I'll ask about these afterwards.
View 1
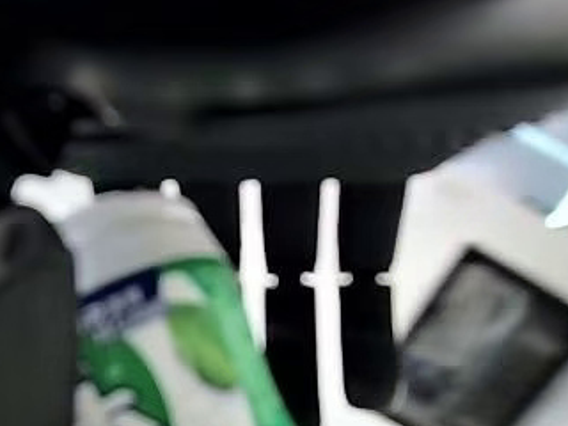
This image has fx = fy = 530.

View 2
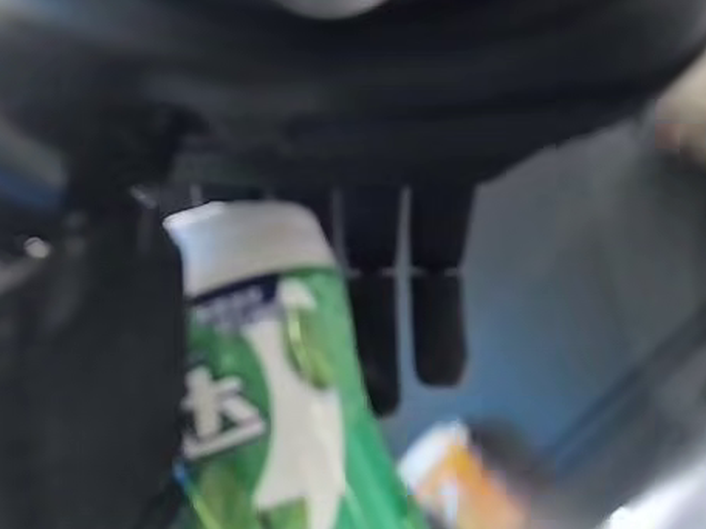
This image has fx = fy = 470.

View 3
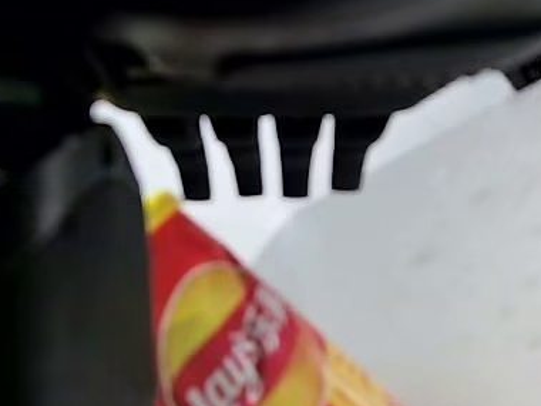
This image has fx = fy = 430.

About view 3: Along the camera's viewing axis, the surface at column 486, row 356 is 265 mm out.
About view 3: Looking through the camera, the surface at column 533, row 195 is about 344 mm away.
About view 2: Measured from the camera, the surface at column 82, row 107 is 53 mm away.
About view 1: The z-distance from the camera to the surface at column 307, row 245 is 125 mm.
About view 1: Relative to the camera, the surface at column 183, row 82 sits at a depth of 57 mm.
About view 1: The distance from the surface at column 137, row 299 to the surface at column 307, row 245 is 53 mm.
